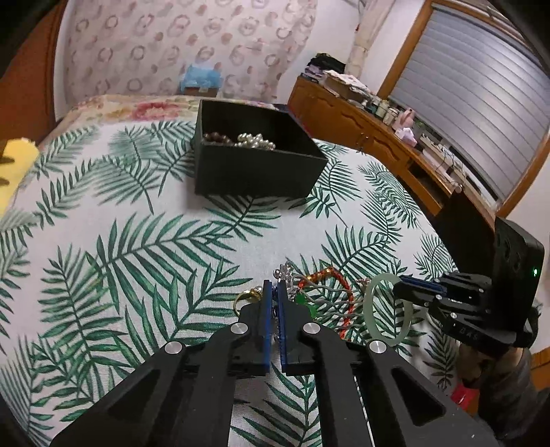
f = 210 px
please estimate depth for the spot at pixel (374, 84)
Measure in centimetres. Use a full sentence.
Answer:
Relative to the camera, the spot at pixel (374, 84) sits at a depth of 149 cm.
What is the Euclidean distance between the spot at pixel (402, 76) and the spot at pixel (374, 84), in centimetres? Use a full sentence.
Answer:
The segment joining the spot at pixel (402, 76) and the spot at pixel (374, 84) has a length of 31 cm.
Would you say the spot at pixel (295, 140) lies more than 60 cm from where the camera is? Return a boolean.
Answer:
false
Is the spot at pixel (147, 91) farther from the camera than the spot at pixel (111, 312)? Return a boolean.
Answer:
true
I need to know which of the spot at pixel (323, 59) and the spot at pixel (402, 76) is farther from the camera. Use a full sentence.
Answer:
Between the spot at pixel (323, 59) and the spot at pixel (402, 76), the more distant from the lens is the spot at pixel (323, 59).
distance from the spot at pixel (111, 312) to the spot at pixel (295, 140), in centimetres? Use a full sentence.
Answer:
Between the spot at pixel (111, 312) and the spot at pixel (295, 140), the distance is 27 cm.
